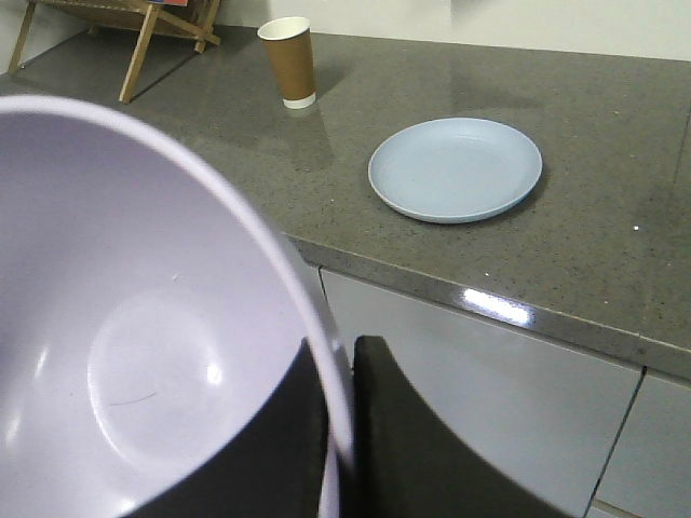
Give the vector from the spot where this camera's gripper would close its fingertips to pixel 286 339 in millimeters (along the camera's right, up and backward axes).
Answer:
(-14, 5, -17)

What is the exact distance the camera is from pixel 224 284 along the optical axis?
0.147m

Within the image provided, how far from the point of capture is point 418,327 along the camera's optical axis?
69.9cm

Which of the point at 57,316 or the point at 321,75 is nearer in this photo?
the point at 57,316

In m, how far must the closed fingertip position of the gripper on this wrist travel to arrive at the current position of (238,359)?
0.042

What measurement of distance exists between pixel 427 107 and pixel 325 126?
17.2cm

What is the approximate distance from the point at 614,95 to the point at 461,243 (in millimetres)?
407

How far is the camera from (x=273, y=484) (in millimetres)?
65

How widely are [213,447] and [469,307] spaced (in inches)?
19.59

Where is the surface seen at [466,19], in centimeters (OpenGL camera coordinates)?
(23.7, 42.1, -102.2)

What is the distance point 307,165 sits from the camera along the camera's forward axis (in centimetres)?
81.6

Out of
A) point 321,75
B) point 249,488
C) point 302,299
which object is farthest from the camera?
point 321,75

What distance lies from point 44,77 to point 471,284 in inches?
45.36

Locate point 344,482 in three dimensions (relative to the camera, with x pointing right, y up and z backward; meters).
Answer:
(0.000, -0.041, -0.091)

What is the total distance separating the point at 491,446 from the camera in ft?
2.644

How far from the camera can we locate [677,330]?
0.512 metres

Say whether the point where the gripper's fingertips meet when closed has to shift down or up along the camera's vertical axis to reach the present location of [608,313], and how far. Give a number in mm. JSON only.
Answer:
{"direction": "down", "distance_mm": 43}

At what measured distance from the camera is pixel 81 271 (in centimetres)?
15.5

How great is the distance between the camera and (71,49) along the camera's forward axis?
137.3 cm

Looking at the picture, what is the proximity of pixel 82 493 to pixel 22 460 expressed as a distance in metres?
0.019

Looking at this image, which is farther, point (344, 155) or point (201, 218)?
point (344, 155)

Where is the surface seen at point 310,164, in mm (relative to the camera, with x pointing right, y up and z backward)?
(-49, 117, -818)

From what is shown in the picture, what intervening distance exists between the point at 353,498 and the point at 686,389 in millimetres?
570

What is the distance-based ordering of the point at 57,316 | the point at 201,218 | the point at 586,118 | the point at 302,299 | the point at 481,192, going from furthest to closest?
1. the point at 586,118
2. the point at 481,192
3. the point at 57,316
4. the point at 201,218
5. the point at 302,299

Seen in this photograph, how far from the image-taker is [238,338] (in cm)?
15.0

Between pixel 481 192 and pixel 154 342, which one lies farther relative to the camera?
pixel 481 192

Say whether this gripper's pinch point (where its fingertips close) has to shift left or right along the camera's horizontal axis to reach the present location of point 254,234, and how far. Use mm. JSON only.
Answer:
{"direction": "left", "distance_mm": 17}
